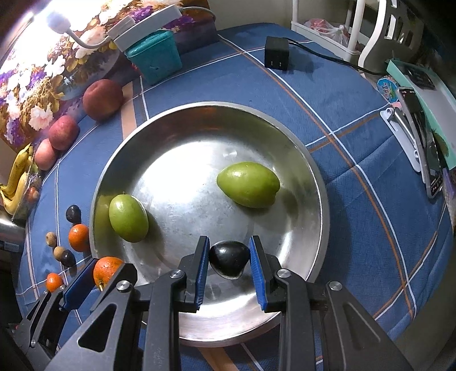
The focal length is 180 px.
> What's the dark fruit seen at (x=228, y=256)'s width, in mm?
26 millimetres
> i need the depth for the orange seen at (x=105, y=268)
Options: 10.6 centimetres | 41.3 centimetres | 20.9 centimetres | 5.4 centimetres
10.6 centimetres
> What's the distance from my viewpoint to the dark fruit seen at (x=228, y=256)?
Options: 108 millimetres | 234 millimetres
108 millimetres
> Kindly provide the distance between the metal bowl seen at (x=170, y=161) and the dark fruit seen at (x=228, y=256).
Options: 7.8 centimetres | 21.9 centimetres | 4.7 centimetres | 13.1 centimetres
13.1 centimetres
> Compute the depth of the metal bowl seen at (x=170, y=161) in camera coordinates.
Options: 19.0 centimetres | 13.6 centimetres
19.0 centimetres
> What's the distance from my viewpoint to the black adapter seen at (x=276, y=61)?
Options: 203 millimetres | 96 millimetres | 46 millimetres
203 millimetres
